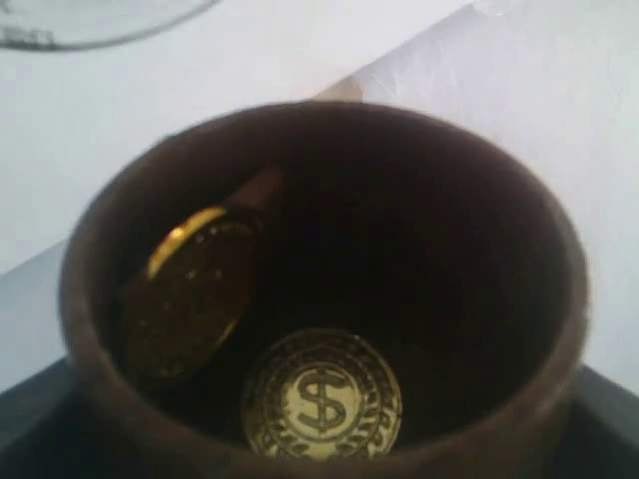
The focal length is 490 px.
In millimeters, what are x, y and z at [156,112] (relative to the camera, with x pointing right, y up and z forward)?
(-143, 93, 438)

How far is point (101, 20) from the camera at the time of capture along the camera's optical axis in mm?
310

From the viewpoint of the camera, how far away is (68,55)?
1.025 ft

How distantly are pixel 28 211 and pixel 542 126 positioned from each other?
2.599 feet

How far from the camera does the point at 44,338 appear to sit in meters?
0.558

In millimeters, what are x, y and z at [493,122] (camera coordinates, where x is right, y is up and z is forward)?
(302, 164, 851)

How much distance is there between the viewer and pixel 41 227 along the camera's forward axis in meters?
0.469

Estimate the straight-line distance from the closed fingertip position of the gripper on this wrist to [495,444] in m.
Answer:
0.066

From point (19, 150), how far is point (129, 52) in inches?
4.10

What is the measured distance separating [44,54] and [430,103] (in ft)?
2.155

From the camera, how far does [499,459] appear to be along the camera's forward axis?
0.058 m

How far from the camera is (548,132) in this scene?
864mm

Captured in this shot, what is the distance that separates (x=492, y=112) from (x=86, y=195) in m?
0.668

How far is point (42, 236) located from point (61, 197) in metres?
0.063

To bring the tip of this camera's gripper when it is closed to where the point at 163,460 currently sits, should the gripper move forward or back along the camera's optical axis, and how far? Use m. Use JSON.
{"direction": "back", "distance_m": 0.062}

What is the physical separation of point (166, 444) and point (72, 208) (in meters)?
0.475

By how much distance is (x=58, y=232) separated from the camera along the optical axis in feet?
1.642

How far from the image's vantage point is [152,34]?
351mm

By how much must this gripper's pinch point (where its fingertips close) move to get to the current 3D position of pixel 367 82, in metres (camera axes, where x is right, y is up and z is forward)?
(0.083, 0.262, 0.712)

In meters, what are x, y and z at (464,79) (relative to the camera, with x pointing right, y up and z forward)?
(0.258, 0.243, 0.869)

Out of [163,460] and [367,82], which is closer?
[163,460]

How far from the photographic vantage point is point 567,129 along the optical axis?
2.864 feet
